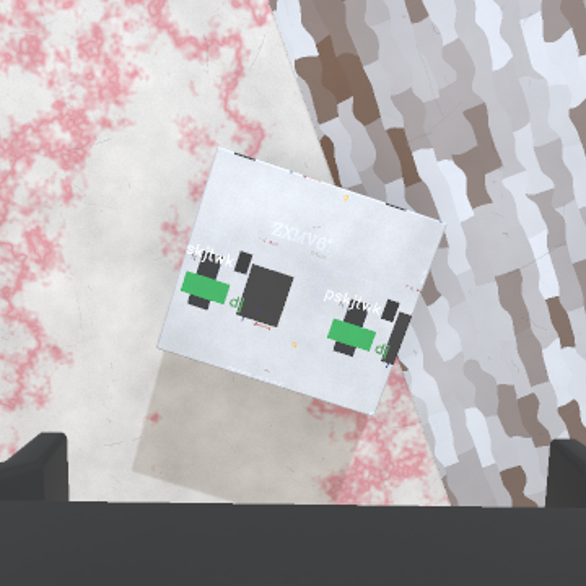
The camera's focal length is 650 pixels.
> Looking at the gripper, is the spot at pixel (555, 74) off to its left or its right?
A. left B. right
B
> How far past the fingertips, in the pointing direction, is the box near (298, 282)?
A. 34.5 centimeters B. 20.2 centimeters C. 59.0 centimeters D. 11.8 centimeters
B
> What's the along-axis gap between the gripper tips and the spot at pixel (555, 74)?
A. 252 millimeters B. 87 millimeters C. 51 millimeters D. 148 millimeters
A
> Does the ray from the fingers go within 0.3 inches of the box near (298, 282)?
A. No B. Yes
A
